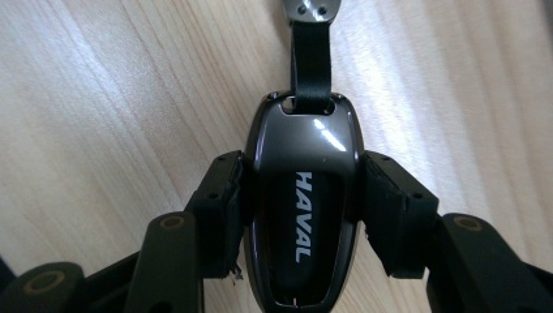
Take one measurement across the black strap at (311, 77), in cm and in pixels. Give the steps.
Real size ≈ 2.3 cm
Edge pixels: (311, 24), (311, 112)
Apparent size = 112 - 24 = 88 px
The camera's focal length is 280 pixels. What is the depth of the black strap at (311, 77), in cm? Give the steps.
Depth = focal length * real size / apparent size = 280 * 2.3 / 88 = 7.3 cm
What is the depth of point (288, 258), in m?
0.089
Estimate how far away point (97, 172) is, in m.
0.117
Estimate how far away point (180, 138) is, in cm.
11.3
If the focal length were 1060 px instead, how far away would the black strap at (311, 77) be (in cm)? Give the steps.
Depth = focal length * real size / apparent size = 1060 * 2.3 / 88 = 27.7 cm
